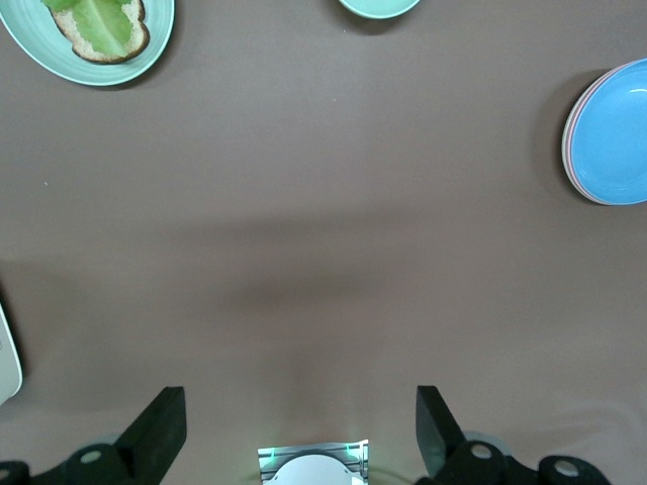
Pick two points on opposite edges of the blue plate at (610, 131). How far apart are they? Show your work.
Actual size ≈ 17.7 cm
Edge pixels: (608, 78), (608, 203)
Size in pixels = 203 − 78 = 125 px
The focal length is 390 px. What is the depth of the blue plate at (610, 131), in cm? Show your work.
Depth = focal length × actual size ÷ size in pixels = 390 × 17.7 ÷ 125 = 55.2 cm
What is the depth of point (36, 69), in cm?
48.7
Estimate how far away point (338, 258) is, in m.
0.589
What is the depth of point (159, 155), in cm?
52.7
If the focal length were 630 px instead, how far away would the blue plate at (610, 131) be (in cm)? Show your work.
Depth = focal length × actual size ÷ size in pixels = 630 × 17.7 ÷ 125 = 89.2 cm
